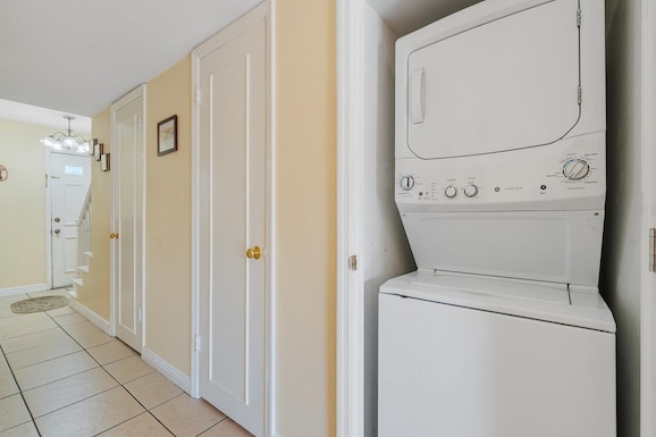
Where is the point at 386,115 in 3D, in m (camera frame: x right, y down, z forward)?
(0.29, -0.51, 1.39)

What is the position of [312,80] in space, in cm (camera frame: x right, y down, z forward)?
(-7, -61, 123)

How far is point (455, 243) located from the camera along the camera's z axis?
1.18m

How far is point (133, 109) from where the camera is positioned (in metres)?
2.47

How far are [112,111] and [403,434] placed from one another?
135 inches

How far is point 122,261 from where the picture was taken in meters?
2.63

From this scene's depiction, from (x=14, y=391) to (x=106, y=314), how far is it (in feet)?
3.36

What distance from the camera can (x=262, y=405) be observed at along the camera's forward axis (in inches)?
56.7

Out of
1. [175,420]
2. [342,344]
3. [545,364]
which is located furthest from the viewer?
[175,420]

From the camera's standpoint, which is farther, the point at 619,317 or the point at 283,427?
the point at 283,427

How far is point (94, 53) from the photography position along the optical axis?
73.8 inches

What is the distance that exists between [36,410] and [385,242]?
89.8 inches

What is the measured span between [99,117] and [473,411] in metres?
4.03

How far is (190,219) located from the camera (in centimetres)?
190

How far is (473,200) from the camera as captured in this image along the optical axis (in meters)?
1.02

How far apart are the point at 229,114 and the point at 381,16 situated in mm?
938

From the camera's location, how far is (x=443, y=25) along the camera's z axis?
1078 millimetres

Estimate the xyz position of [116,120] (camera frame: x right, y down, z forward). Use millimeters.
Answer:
(-2037, -942, 2715)

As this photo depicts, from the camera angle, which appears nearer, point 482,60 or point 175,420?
point 482,60

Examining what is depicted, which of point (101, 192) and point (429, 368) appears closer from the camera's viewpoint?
point (429, 368)

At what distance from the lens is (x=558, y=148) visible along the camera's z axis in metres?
0.88

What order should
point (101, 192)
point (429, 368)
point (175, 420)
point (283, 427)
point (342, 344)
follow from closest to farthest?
point (429, 368) < point (342, 344) < point (283, 427) < point (175, 420) < point (101, 192)

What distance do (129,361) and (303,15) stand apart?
2754 mm
